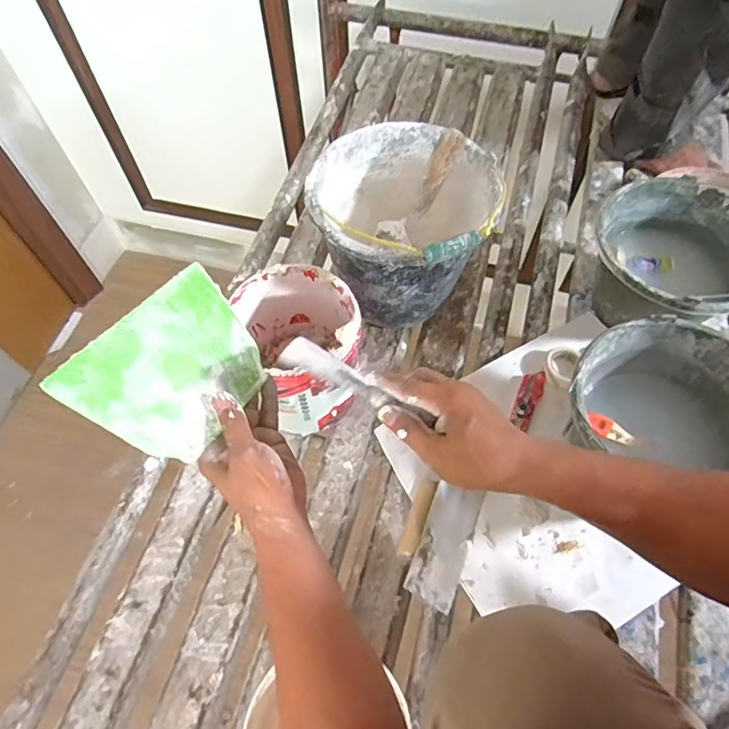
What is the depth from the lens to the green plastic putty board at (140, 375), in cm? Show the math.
Edges: (63, 405), (218, 285)
Actual span across the line of sight ≈ 17.2 cm
Span in the image = √((218 - 63)² + (405 - 285)²) = 196 px
Focal length ≈ 520 px
Distance = focal length × actual span / span in the image = 520 × 17.2 / 196 = 45.6 cm
